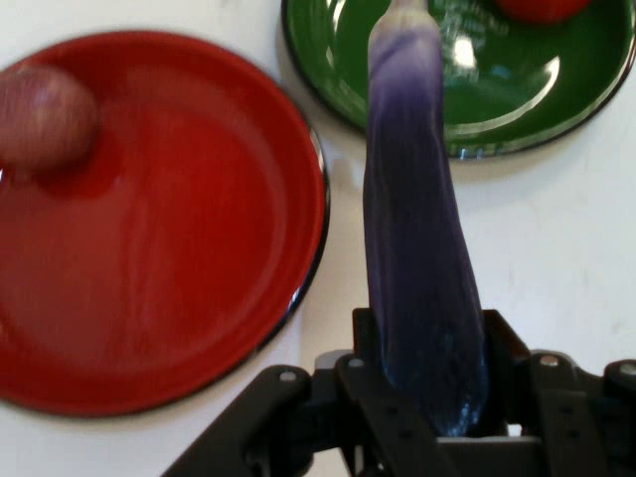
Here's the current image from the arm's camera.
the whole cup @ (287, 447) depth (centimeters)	not in frame
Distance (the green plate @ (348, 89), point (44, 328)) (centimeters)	23.8
